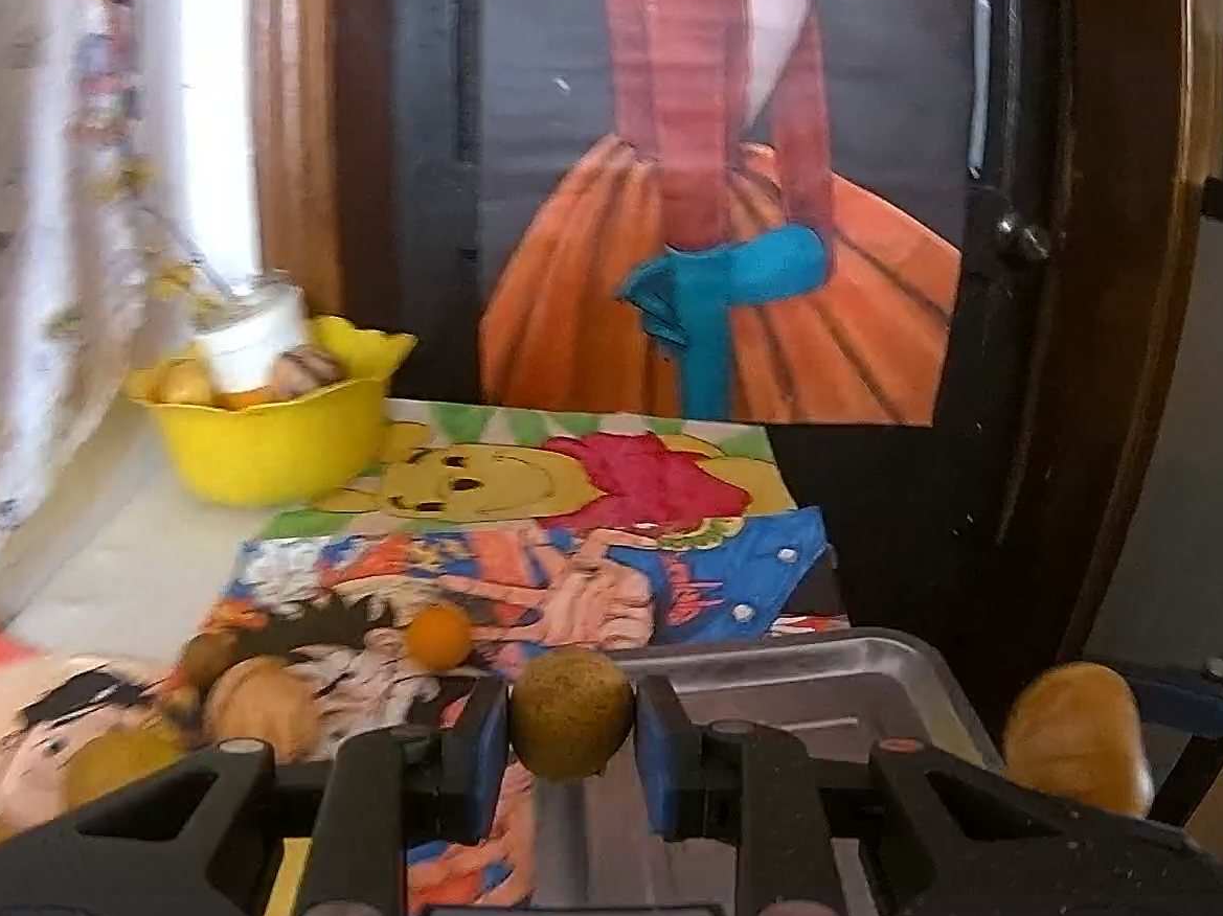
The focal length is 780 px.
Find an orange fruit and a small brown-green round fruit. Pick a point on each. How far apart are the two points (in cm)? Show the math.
Orange fruit: pixel (438, 639), depth ≈ 38.4 cm
Small brown-green round fruit: pixel (572, 700), depth ≈ 13.4 cm
Gap across the image ≈ 7.4 cm
Depth gap = 38.4 − 13.4 = 25.0 cm
Distance = √(gap across the image² + depth gap²) = √(7.4² + 25.0²) = 26.1 cm
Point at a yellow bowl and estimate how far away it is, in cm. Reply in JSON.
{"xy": [299, 450], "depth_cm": 50.6}
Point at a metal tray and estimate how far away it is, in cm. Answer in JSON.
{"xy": [845, 690], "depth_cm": 36.8}
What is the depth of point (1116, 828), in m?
0.06
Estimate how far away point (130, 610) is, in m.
0.43
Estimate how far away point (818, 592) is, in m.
0.43
